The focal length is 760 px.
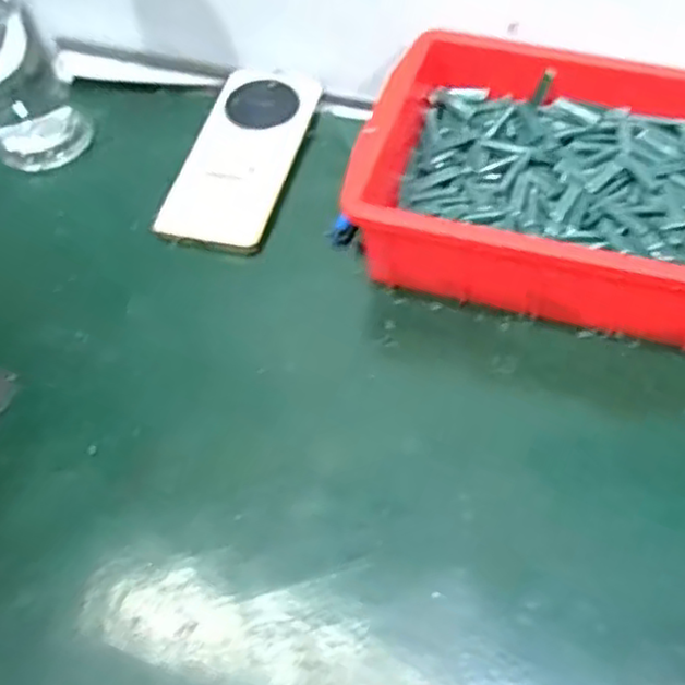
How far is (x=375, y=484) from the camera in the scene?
41.6 centimetres

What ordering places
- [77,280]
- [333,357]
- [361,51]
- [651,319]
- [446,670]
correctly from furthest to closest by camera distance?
1. [361,51]
2. [77,280]
3. [333,357]
4. [651,319]
5. [446,670]

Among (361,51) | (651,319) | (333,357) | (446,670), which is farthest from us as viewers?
(361,51)

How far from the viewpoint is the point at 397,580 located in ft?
1.257

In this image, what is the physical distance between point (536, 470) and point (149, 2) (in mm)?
464

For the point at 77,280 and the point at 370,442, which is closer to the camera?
the point at 370,442

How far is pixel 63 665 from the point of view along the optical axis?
37.8cm

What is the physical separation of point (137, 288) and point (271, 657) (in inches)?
10.12

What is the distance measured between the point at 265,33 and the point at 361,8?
7.7 cm

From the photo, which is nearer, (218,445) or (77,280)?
(218,445)

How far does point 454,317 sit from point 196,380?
0.532ft

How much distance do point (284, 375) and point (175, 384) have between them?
64 millimetres

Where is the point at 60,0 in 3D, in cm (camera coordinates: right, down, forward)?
(-19.7, -24.3, 58.3)

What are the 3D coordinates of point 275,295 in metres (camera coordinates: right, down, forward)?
(-0.040, -0.029, 0.501)

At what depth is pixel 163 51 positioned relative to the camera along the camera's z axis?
2.145 feet

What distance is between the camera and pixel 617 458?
1.316 ft

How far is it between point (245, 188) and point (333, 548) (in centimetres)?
27.0

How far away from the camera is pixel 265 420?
45.2 cm

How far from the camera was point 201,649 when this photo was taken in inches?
14.65

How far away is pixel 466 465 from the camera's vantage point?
0.411 m

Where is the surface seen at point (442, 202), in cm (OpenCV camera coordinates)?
(7.1, -9.4, 51.2)

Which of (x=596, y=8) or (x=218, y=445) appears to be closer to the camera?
(x=218, y=445)

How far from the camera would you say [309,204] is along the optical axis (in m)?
0.542
